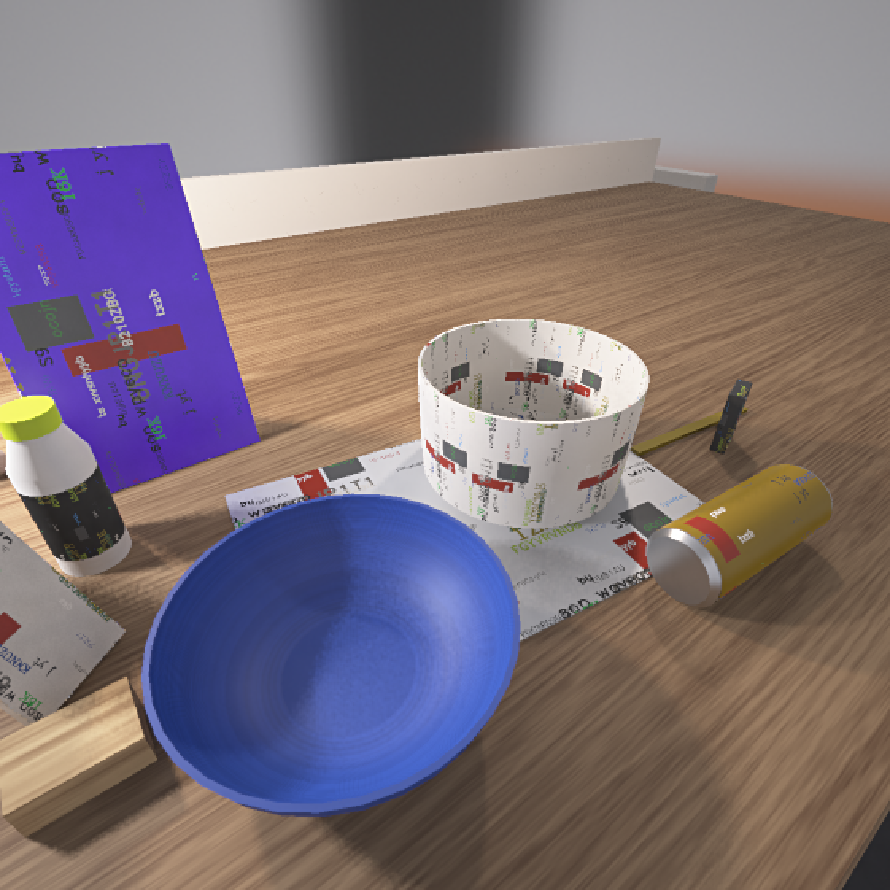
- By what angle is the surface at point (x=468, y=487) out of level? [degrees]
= 87
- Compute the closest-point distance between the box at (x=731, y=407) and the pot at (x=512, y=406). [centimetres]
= 8.9
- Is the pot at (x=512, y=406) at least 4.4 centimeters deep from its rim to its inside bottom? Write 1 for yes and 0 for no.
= 1
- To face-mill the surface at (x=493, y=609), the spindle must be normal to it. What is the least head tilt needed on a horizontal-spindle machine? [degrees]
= 27
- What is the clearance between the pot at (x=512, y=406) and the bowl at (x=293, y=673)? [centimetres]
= 5.8
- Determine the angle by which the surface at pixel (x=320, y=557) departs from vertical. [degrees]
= 42
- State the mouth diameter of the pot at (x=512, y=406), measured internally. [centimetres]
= 17.0
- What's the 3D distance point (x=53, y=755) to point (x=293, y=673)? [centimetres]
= 11.0
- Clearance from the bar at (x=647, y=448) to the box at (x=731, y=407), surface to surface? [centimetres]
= 1.0
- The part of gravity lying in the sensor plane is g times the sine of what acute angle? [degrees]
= 55
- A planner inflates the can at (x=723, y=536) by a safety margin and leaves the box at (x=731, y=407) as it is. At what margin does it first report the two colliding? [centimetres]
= 7.1
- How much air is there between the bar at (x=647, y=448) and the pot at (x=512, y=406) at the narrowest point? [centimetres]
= 1.9
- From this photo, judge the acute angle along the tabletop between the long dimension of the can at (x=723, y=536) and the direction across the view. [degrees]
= 33
